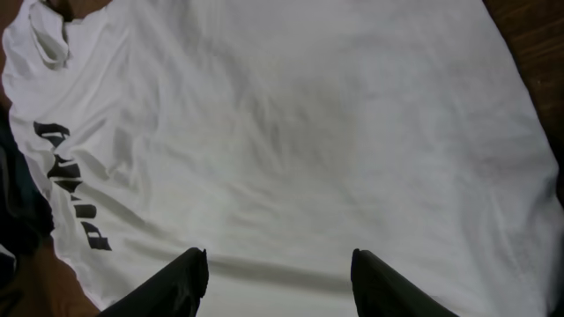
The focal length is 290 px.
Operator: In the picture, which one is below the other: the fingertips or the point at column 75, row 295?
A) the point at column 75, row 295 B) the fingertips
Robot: A
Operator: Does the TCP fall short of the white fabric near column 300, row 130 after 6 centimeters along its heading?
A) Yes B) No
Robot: A
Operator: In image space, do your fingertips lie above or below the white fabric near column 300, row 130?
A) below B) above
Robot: A
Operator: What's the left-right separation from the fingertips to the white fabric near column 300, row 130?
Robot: right 1.3 centimeters
